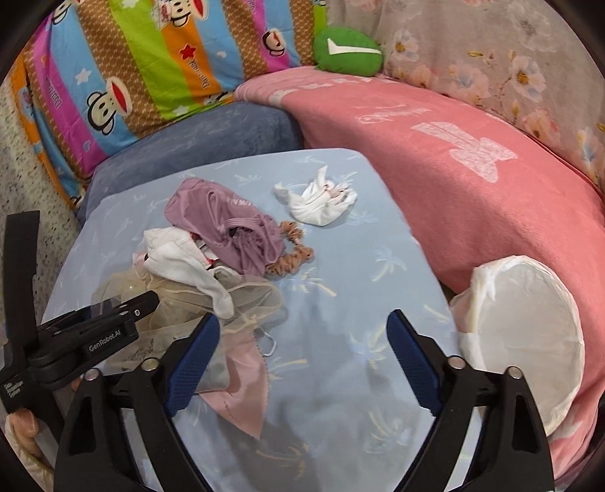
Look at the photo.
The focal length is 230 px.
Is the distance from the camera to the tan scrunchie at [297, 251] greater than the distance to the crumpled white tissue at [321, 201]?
no
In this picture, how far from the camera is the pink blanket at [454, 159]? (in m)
0.327 m
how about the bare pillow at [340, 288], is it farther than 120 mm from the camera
yes
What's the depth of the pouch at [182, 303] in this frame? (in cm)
18.7 cm
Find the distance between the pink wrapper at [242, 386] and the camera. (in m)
0.177 m
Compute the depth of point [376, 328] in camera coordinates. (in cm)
21.1 cm
